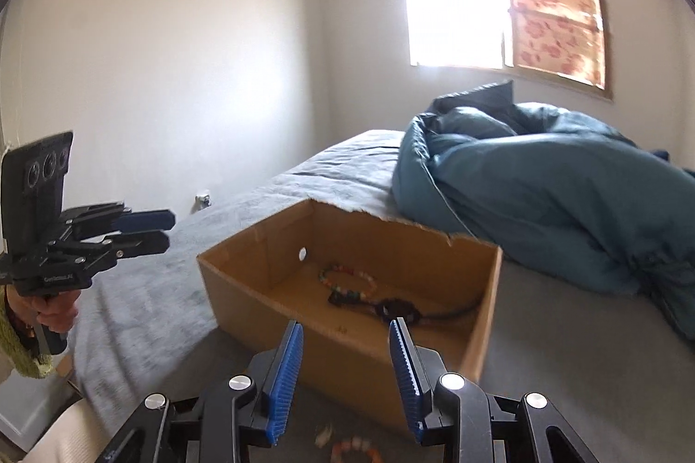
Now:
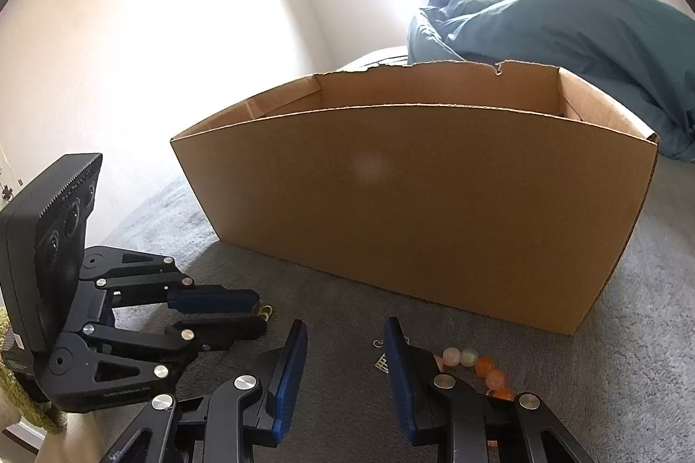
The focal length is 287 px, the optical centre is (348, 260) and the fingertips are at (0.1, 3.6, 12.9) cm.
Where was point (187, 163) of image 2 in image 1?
[210, 282]
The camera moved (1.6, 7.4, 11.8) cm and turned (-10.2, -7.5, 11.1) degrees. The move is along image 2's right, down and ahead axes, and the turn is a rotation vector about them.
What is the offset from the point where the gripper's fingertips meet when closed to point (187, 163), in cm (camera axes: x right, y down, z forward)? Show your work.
In image 1: (210, 282)
Lens distortion: too large to triangulate
Depth by eye ≈ 19.0 cm
Right of the camera ≈ -12.7 cm
Down from the camera ≈ -7.7 cm
Offset = (right, down, depth) − fingertips = (-12.7, -7.7, 19.0) − (0.1, 3.6, 12.9) = (-12.8, -11.3, 6.1) cm
If I closed now, would that point be between the fingertips? no
